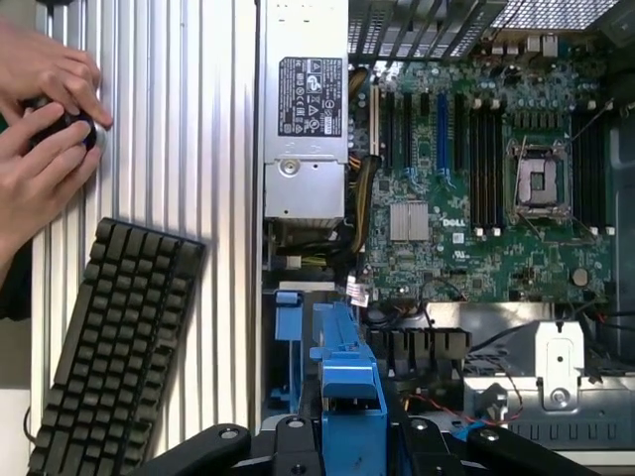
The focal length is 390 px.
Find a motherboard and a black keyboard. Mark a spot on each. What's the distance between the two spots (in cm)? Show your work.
Motherboard: at (476, 178), depth ≈ 45.9 cm
Black keyboard: at (114, 338), depth ≈ 44.0 cm
Difference in the image plane ≈ 45.7 cm
Depth difference = 45.9 − 44.0 = 1.9 cm
Straight-line distance = √(difference in the image plane² + depth difference²) = √(45.7² + 1.9²) = 45.7 cm
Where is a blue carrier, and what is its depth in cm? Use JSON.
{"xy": [348, 396], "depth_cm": 11.2}
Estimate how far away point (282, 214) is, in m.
0.308
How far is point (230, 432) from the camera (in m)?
0.093
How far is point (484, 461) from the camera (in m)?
0.091
